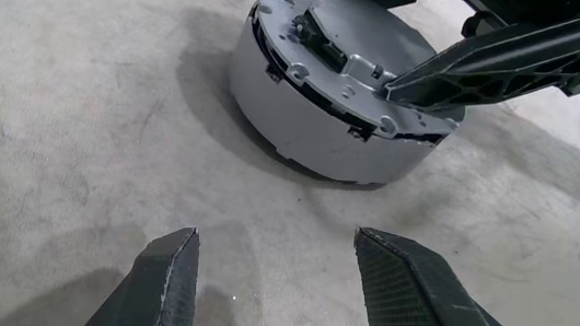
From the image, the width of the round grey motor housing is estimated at 86 millimetres.
